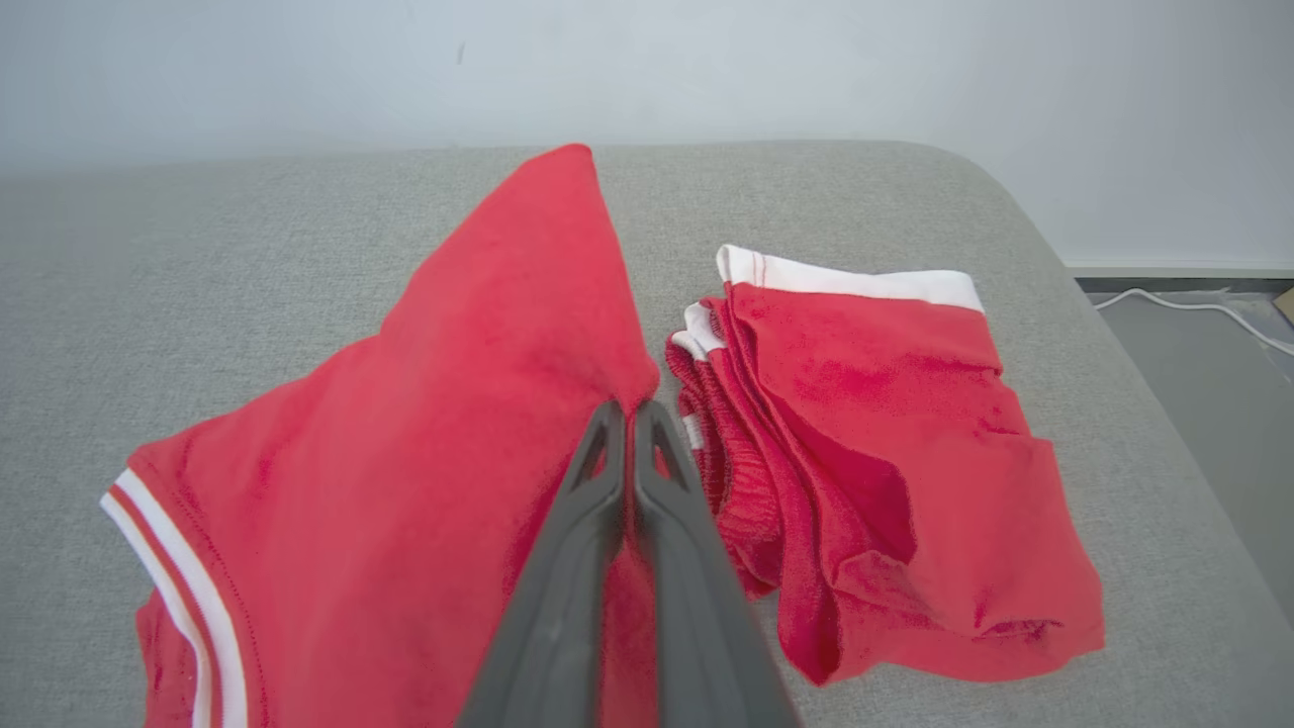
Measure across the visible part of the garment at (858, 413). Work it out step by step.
Actual size ≈ 16.4 cm
Edge pixels: (805, 264), (952, 676)
Apparent size = √((952 - 805)² + (676 - 264)²) = 437 px
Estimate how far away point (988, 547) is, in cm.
16.6
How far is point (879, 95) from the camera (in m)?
0.489
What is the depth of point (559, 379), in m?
0.115
